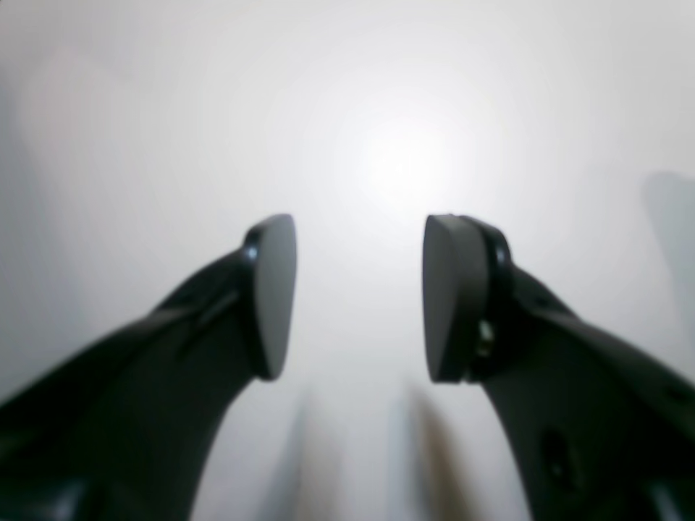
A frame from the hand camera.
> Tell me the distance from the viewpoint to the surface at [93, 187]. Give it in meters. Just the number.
0.25
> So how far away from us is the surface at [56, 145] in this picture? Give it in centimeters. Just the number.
26
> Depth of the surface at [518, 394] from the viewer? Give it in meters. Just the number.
0.08
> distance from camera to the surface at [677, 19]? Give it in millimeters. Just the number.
218
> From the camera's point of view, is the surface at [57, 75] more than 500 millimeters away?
nope
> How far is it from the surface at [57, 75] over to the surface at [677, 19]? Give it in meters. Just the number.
0.39
